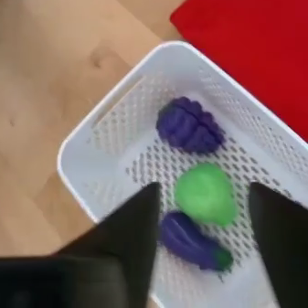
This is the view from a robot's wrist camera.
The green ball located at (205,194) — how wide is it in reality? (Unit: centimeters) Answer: about 5.1 cm
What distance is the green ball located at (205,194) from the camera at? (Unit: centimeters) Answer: about 23.9 cm
